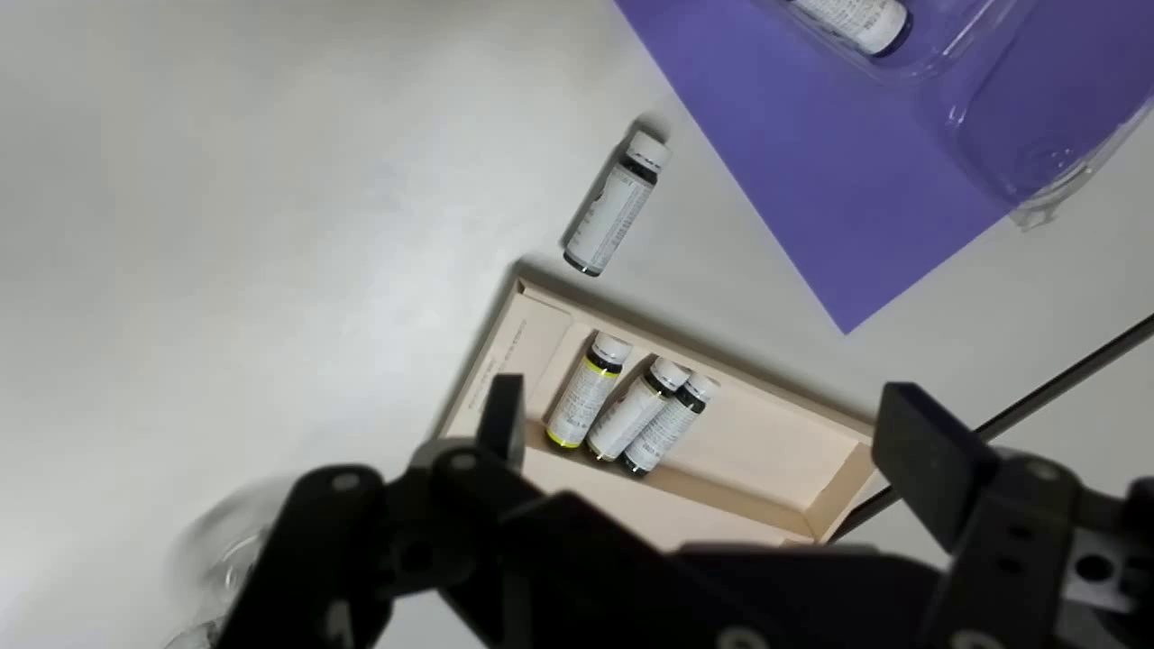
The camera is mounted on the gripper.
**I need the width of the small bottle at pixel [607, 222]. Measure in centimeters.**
2.3

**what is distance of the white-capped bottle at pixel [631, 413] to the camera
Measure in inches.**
15.8

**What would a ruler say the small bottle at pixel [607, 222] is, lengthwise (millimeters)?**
78

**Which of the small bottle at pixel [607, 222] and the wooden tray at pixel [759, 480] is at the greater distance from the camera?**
wooden tray

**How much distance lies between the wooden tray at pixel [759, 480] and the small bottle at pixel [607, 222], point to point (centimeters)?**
23.7

